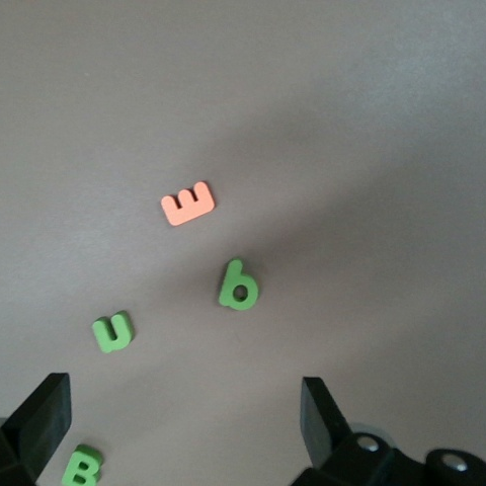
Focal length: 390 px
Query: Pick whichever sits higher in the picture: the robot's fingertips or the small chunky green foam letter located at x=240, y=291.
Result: the small chunky green foam letter located at x=240, y=291
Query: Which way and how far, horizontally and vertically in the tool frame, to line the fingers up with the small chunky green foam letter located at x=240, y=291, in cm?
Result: right 3.1 cm and up 2.3 cm
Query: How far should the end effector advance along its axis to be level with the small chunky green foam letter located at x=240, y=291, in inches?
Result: 4.3 in
